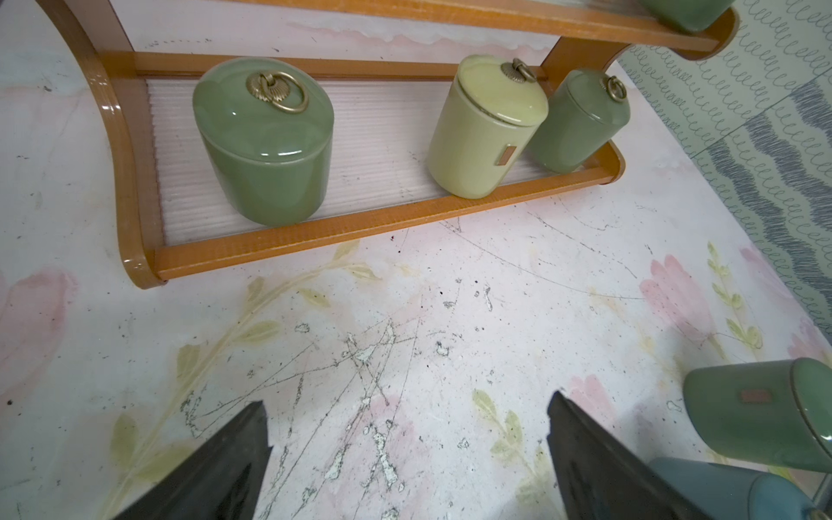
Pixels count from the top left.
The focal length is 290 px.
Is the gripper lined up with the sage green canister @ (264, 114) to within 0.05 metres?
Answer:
nope
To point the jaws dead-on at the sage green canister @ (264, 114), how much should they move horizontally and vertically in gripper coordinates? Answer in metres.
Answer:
left 0.077 metres; up 0.079 metres
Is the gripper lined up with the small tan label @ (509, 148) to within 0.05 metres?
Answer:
nope
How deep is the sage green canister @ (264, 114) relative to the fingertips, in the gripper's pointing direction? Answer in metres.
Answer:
about 0.107 metres
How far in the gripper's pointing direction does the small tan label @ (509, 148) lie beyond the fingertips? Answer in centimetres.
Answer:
about 17.9 centimetres
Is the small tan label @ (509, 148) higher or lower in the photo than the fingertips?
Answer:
higher
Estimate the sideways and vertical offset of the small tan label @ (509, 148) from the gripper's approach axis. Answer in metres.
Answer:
right 0.079 metres; up 0.052 metres
